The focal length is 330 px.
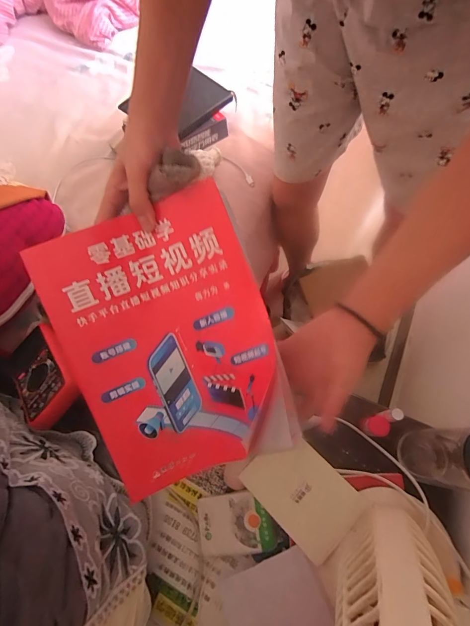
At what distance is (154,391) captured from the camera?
35.3cm

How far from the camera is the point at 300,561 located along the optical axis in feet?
1.447

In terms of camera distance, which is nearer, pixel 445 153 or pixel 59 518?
pixel 59 518

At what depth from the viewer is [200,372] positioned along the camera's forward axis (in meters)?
0.358

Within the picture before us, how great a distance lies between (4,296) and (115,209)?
29.2cm

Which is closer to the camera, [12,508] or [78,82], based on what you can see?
[12,508]

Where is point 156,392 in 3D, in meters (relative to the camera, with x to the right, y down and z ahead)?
(-0.084, 0.086, 0.354)

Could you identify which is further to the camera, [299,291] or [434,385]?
[299,291]

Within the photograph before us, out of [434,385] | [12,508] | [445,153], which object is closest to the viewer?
[12,508]

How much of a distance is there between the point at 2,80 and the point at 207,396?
107.4cm

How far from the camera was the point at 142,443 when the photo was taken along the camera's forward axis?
0.354m

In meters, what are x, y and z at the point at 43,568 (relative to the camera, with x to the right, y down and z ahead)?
(-0.154, 0.207, 0.265)

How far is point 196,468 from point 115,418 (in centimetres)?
10.6

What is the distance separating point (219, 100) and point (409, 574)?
0.825 m

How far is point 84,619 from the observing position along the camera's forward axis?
10.60 inches

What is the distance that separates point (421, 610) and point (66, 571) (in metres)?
0.272

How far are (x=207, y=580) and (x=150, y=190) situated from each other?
508mm

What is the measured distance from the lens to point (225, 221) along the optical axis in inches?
13.21

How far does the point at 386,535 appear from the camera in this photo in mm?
237

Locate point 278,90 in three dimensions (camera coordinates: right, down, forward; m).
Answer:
(0.068, -0.350, 0.515)

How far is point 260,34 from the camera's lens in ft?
2.655

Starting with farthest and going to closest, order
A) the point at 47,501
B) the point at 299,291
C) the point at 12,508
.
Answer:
the point at 299,291
the point at 47,501
the point at 12,508

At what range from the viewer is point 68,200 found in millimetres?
697
